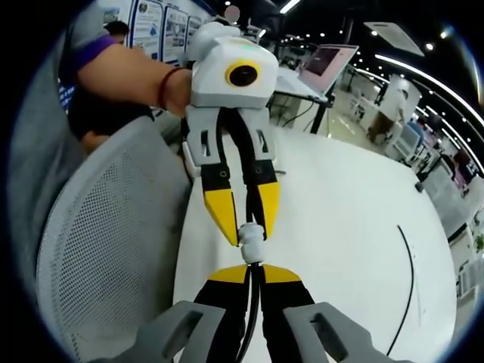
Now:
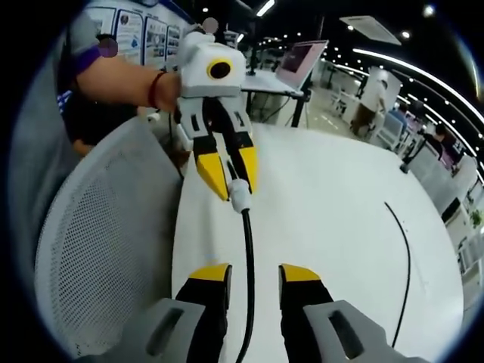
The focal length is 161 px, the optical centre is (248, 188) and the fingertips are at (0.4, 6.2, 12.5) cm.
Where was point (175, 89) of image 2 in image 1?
[185, 93]
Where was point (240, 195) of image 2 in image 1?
[252, 247]
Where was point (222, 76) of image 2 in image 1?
[245, 84]
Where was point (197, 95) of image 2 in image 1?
[211, 105]
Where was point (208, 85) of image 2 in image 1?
[226, 93]
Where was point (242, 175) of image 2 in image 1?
[258, 217]
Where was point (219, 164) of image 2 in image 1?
[231, 203]
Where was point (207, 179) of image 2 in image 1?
[214, 218]
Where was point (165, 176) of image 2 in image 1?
[173, 176]
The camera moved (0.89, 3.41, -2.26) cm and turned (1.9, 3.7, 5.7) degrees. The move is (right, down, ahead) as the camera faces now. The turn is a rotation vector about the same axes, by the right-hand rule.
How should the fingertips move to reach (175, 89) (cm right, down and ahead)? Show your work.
In image 1: (185, 93)
Lens distortion: too large to triangulate
Depth: about 17.1 cm
Right of the camera: about -10.0 cm
Down from the camera: about -13.5 cm
Offset = (right, down, depth) - fingertips = (-10.0, -13.5, 17.1) - (0.4, 6.2, 12.5) = (-10.4, -19.7, 4.6) cm
Is that point where the fingertips would close? no
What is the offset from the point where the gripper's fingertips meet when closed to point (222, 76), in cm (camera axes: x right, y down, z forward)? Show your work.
In image 1: (245, 84)
Lens distortion: too large to triangulate
Depth: about 14.3 cm
Right of the camera: about -2.9 cm
Down from the camera: about -12.3 cm
Offset = (right, down, depth) - fingertips = (-2.9, -12.3, 14.3) - (0.4, 6.2, 12.5) = (-3.3, -18.5, 1.8) cm
Is that point where the fingertips would close? no
